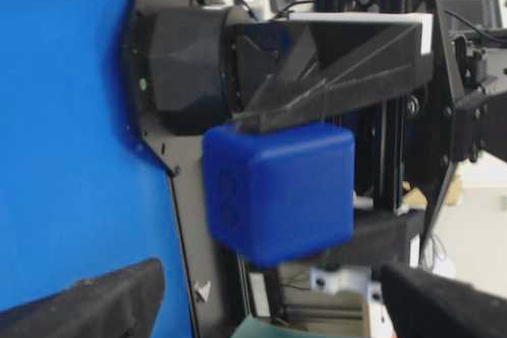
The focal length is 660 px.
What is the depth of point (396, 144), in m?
0.289
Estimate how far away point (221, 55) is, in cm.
61.7
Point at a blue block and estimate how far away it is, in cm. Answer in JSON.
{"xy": [278, 187], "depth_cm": 20.9}
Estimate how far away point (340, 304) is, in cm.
264.5
